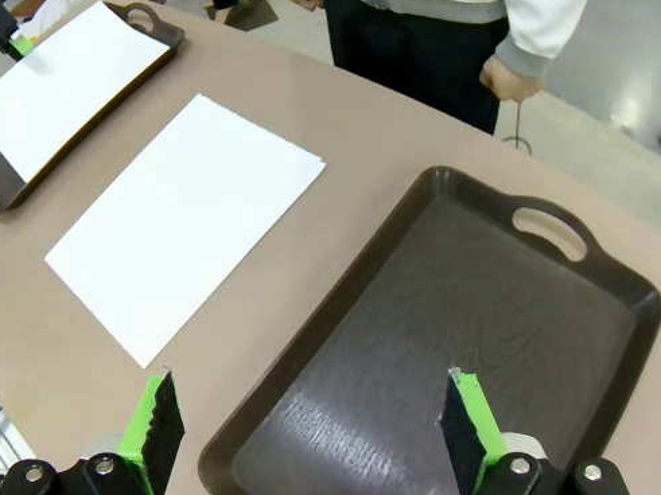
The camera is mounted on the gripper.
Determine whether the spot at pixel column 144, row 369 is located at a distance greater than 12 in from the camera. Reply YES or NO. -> YES
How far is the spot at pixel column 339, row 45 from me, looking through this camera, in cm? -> 82.7 cm
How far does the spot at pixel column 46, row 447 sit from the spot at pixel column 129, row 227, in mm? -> 270 mm
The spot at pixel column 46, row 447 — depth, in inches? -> 16.7 in
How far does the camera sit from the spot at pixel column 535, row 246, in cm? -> 46.1 cm
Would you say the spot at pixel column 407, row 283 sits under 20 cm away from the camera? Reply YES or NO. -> NO
